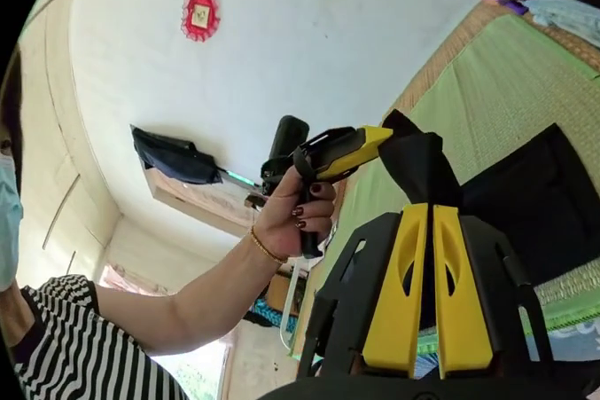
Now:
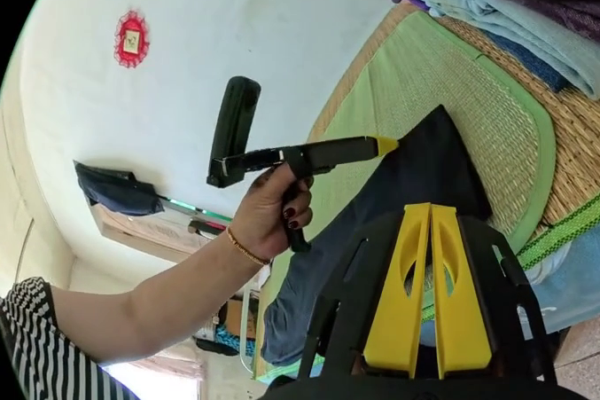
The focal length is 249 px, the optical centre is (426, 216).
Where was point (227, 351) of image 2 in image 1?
[262, 322]
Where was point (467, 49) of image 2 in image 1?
[580, 65]
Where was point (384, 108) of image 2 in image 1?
[479, 114]
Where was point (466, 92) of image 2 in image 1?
[585, 111]
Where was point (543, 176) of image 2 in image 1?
out of view
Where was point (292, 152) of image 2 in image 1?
moved
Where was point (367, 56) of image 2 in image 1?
[450, 53]
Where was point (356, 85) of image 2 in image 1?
[439, 82]
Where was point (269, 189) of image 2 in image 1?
moved
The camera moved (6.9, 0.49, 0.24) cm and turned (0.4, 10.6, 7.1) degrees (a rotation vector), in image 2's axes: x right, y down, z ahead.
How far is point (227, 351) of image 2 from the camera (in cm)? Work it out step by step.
Match in image 1: (262, 322)
Lens distortion: too large to triangulate
Estimated depth ≈ 202.6 cm
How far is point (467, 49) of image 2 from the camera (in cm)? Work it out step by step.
Match in image 1: (580, 65)
Lens distortion: too large to triangulate
Estimated depth ≈ 27.0 cm
